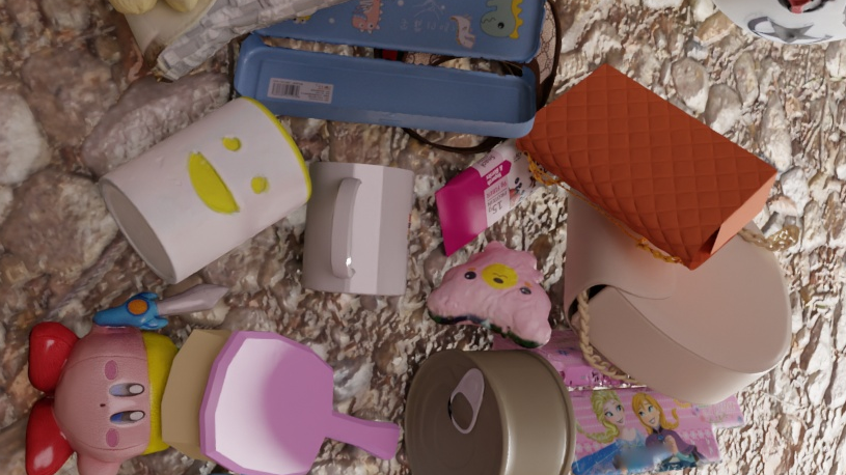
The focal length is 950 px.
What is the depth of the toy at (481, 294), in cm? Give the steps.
Endpoints: (426, 302), (550, 302)
Actual size ≈ 10.1 cm
Size in pixels = 550 − 426 = 124 px
Depth = focal length × actual size ÷ size in pixels = 950 × 10.1 ÷ 124 = 77.4 cm
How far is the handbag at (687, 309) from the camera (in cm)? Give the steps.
Endpoints: (563, 300), (790, 300)
Actual size ≈ 19.4 cm
Size in pixels = 790 − 563 = 227 px
Depth = focal length × actual size ÷ size in pixels = 950 × 19.4 ÷ 227 = 81.2 cm
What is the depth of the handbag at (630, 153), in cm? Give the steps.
Endpoints: (550, 102), (742, 228)
Actual size ≈ 18.0 cm
Size in pixels = √((742 − 550)² + (228 − 102)²) = 230 px
Depth = focal length × actual size ÷ size in pixels = 950 × 18.0 ÷ 230 = 74.3 cm
